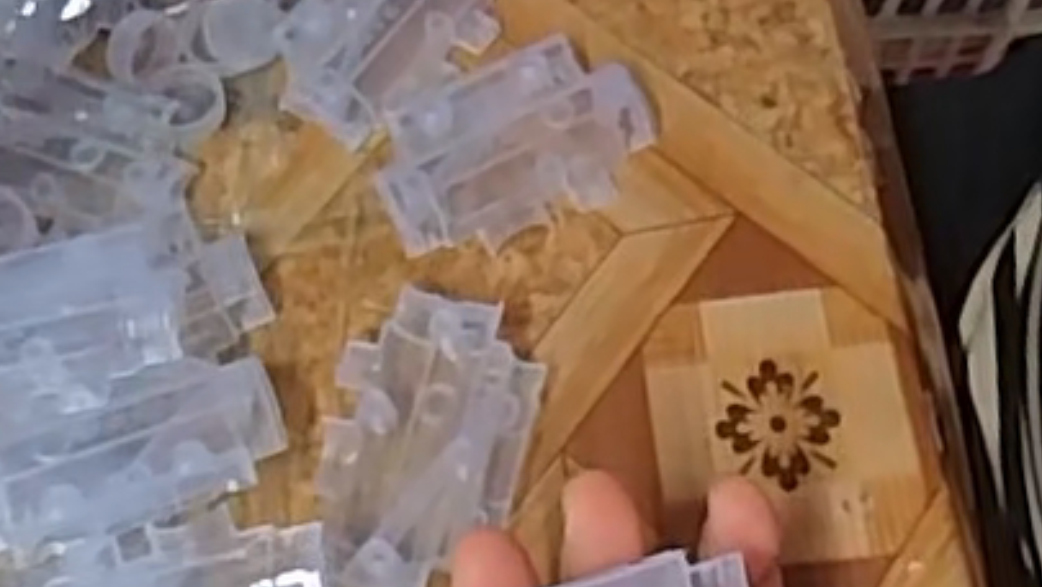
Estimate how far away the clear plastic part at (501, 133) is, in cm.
36.5
